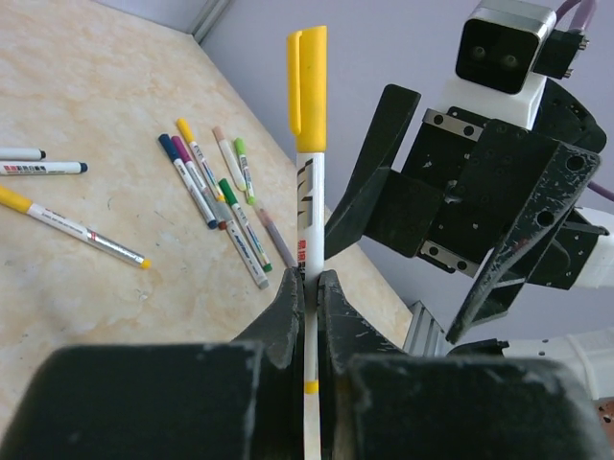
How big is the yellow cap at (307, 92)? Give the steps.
Physical size ≈ 4.0 cm
Endpoints: (307, 29), (307, 151)
Size in the image = 151 - 29 = 122 px
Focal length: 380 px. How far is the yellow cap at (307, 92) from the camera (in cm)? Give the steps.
Depth = focal length * physical size / size in the image = 380 * 4.0 / 122 = 12.5 cm
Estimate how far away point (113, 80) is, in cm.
47.1
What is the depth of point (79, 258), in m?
0.30
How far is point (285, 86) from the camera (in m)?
0.75
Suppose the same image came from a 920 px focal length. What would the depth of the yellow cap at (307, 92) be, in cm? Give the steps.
Depth = focal length * physical size / size in the image = 920 * 4.0 / 122 = 30.2 cm
